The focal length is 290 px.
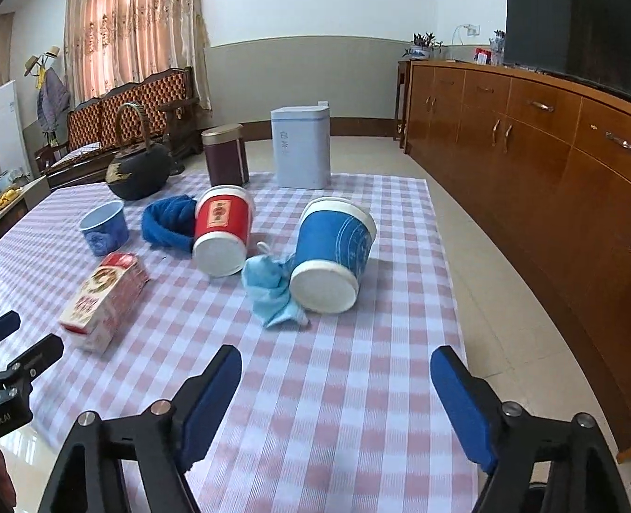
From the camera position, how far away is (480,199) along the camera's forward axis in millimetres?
1178

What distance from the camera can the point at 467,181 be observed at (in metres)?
1.265

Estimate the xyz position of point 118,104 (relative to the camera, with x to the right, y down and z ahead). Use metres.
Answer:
(-1.891, -1.457, 1.956)

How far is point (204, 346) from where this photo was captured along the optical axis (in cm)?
21.1

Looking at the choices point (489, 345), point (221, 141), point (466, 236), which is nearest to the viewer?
point (221, 141)

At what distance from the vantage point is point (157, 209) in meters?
0.337

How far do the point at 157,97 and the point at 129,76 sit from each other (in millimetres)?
512

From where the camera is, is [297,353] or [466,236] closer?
[297,353]

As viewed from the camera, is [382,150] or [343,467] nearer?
[343,467]

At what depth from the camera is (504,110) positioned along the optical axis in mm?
873

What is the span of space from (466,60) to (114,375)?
237.9 cm

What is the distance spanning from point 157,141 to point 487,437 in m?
2.278

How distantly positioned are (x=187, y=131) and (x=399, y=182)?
225.3cm

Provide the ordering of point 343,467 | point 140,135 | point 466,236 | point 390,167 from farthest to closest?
point 140,135 → point 390,167 → point 466,236 → point 343,467

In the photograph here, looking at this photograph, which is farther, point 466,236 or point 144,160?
point 466,236

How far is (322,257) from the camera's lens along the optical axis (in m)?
0.211

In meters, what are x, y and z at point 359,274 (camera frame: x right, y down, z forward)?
(0.034, 0.014, 0.221)

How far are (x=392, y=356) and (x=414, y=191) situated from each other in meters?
0.309

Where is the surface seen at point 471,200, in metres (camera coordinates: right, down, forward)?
(0.766, -0.287, 1.255)

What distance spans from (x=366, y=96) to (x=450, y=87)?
118.0 centimetres

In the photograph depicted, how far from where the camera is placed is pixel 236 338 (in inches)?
8.56

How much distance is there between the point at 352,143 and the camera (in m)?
2.321

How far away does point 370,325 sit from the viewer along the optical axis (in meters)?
0.221
